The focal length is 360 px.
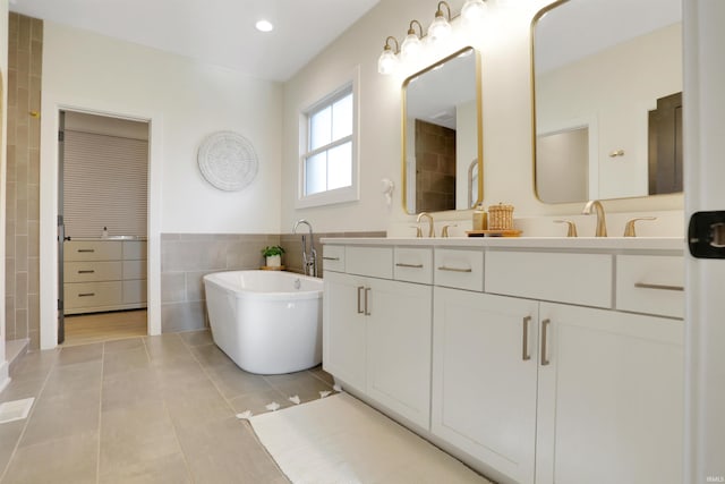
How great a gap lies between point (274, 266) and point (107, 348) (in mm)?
1577

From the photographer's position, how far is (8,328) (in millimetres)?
2869

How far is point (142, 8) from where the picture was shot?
9.25 ft

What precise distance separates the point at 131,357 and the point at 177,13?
8.89ft

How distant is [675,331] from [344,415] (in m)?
1.48

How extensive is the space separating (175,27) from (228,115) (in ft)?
2.99

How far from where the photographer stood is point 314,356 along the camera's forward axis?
2.57 meters

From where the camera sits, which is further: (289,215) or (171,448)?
(289,215)

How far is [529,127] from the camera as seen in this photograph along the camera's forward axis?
1.75m

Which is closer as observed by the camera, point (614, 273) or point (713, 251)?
point (713, 251)

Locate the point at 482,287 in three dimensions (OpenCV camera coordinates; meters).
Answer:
(0.43, 0.16, 1.31)

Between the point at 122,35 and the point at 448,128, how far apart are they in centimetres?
306

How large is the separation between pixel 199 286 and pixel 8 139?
1.87 metres

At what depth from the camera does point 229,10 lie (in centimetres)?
283

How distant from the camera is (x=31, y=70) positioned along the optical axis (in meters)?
2.93

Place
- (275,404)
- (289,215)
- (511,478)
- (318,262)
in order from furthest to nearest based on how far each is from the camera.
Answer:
(289,215) > (318,262) > (275,404) > (511,478)

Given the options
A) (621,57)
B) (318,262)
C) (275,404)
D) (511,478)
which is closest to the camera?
(511,478)

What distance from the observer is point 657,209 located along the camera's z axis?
1.33 metres

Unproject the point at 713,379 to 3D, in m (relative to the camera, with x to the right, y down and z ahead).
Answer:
(0.42, 0.16, 0.44)

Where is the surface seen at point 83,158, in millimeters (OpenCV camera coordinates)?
(-3686, -1107, 4812)

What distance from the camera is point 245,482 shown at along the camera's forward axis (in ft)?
4.50

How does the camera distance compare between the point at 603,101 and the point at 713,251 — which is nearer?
the point at 713,251

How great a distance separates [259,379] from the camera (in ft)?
7.81
